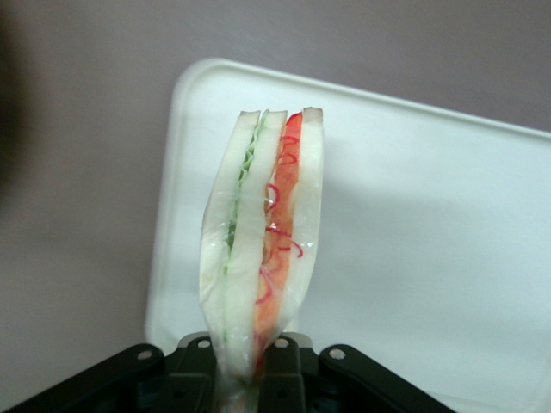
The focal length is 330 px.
* **the tray @ x=413, y=224 depth:** 272 millimetres
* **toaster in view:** No
* **sandwich position in the image:** x=263, y=241
* **measured depth of the surface at x=130, y=309:** 308 millimetres
